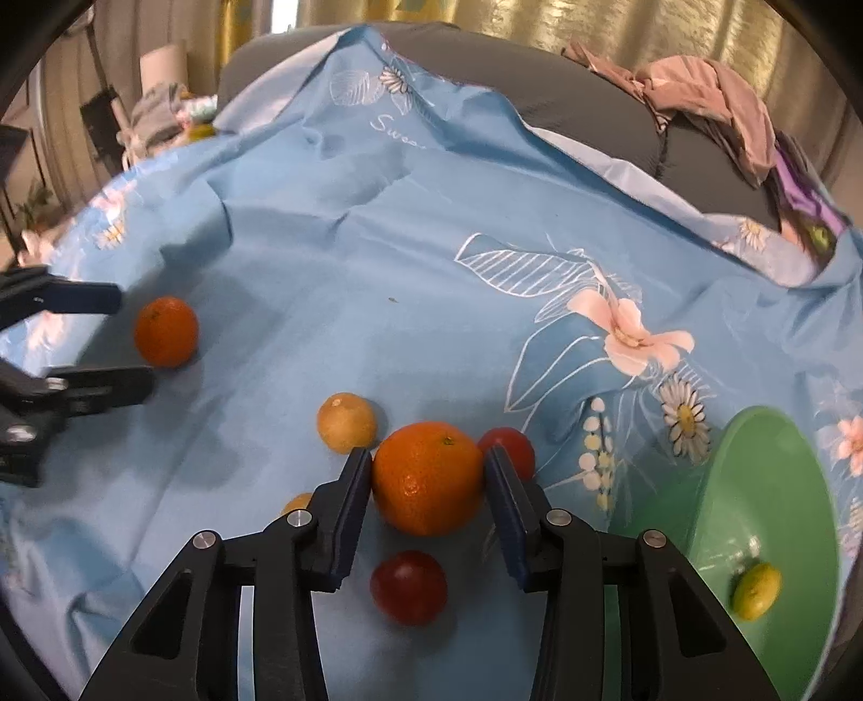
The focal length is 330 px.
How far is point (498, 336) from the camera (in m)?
0.20
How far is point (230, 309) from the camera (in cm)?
18.3
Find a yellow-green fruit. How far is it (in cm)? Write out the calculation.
Pixel: (346, 417)
Edge pixels: (317, 431), (374, 414)
Apparent size = sqrt((374 - 317)**2 + (431 - 414)**2) = 59 px
Physical size ~ 2.6 cm
Depth = focal length * physical size / apparent size = 330 * 2.6 / 59 = 14.5 cm
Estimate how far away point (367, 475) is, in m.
0.11
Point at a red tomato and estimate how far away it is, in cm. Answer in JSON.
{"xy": [409, 585], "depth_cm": 9.9}
